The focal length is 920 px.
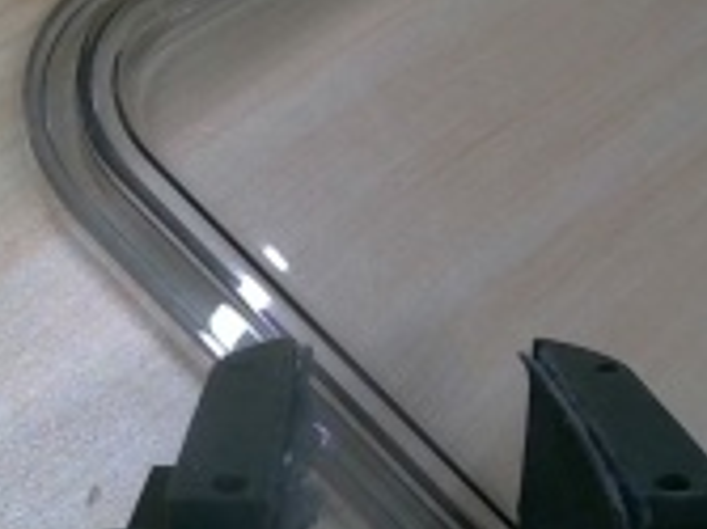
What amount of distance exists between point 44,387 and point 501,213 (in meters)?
0.072

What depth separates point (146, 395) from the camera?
113mm

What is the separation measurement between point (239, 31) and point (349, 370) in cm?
5.7

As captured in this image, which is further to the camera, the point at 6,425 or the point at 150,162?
the point at 150,162

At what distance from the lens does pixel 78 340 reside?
11.5cm

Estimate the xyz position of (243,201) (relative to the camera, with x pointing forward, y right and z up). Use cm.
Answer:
(13.1, -1.6, 0.9)

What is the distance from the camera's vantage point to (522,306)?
0.135 meters

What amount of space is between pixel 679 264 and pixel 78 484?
0.096 m

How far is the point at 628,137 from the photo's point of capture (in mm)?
157

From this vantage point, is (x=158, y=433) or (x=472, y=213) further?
(x=472, y=213)

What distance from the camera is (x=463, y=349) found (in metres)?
0.129

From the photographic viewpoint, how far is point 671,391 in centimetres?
13.4

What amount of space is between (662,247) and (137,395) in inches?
3.35

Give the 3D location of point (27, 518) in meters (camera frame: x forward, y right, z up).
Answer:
(0.103, -0.038, -0.029)

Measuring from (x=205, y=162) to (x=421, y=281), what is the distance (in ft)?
0.115

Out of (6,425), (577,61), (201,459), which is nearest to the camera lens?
(201,459)

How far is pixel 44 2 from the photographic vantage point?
13.8 cm

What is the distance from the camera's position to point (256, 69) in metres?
0.143

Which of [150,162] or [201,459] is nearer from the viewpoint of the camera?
[201,459]

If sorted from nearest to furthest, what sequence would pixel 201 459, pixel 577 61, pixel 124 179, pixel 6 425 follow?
pixel 201 459 < pixel 6 425 < pixel 124 179 < pixel 577 61

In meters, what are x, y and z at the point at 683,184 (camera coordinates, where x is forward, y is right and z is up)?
(0.155, 0.054, 0.013)

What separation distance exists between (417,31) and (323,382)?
0.214 ft

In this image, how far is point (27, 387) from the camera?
0.110m
